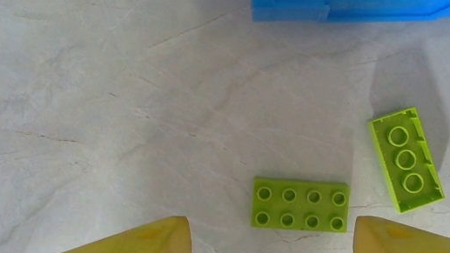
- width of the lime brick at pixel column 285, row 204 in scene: 3.1 centimetres
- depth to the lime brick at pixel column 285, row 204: 22.1 centimetres
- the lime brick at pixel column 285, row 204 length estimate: 6.2 centimetres
